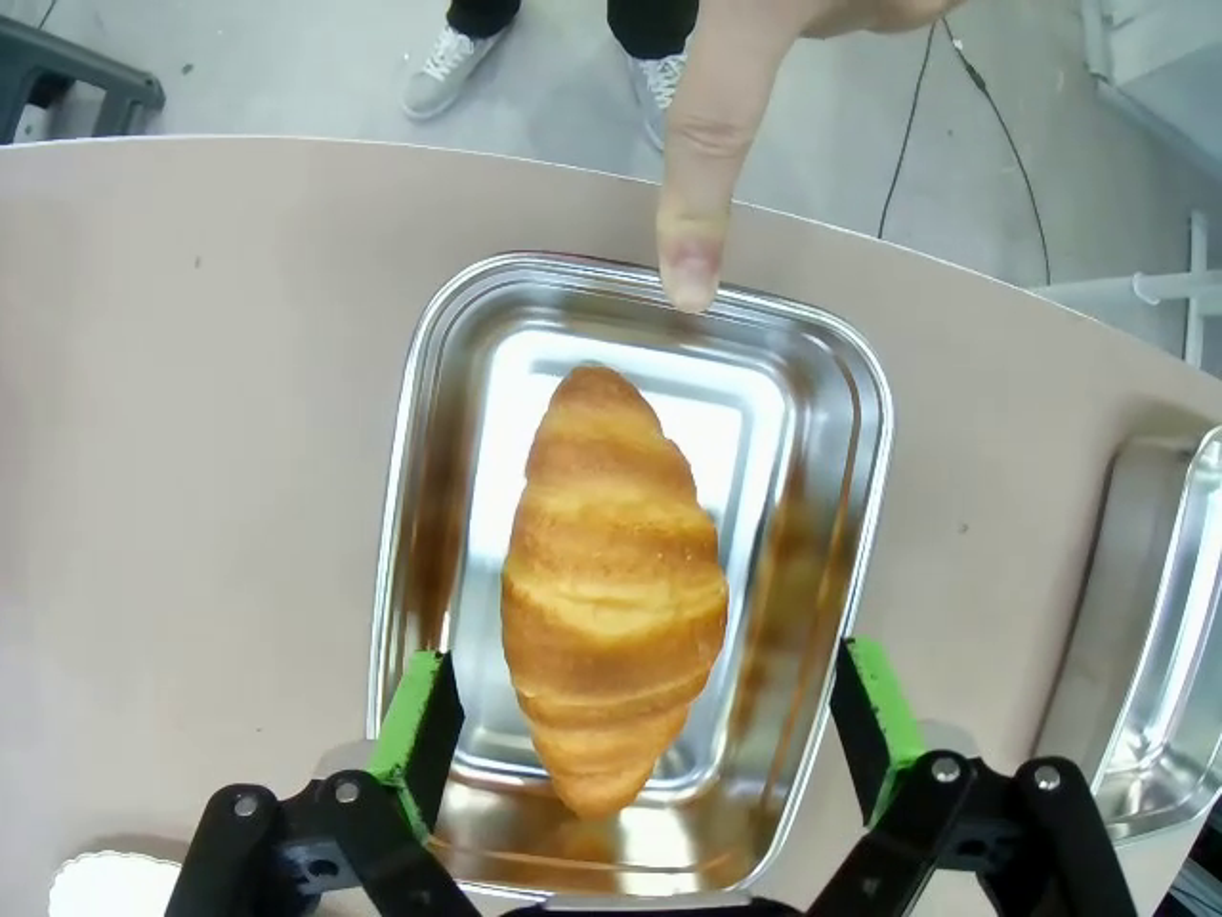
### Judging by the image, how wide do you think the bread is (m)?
0.06 m

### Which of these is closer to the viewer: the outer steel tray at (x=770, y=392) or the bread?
the bread

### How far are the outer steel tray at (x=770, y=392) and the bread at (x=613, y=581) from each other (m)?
0.08 m

